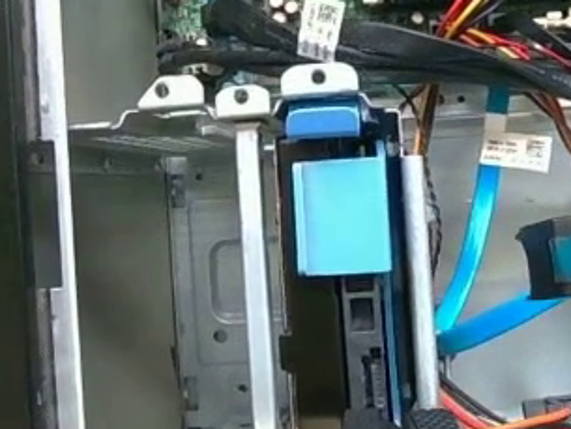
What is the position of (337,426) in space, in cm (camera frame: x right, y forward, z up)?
(1.2, 17.6, -4.9)

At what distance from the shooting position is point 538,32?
249 mm

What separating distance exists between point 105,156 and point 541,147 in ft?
0.495

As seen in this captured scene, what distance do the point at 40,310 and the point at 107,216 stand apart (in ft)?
0.311

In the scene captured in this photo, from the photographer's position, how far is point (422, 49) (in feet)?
0.755

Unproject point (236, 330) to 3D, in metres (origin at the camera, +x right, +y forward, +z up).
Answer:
(-0.021, 0.331, -0.050)

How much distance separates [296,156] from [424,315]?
0.049 m

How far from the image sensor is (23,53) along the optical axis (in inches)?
6.41

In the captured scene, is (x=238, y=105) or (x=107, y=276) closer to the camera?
(x=238, y=105)

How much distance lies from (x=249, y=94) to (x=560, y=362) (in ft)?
0.707

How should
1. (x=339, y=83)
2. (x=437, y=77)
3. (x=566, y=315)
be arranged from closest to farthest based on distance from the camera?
(x=339, y=83), (x=437, y=77), (x=566, y=315)

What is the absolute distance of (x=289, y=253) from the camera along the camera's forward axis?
0.174 meters

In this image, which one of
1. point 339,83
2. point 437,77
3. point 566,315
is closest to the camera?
point 339,83

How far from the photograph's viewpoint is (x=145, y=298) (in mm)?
292

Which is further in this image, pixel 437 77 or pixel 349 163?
pixel 437 77

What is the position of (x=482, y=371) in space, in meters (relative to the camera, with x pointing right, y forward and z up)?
(0.085, 0.321, -0.068)

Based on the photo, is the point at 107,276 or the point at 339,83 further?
the point at 107,276

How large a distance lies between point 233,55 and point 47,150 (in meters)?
0.104

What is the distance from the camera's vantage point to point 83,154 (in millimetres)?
236

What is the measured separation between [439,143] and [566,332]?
9.9cm

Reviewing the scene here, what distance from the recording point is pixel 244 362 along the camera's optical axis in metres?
0.331

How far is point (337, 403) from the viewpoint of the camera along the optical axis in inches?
6.93

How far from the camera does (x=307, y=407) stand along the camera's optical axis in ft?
0.580
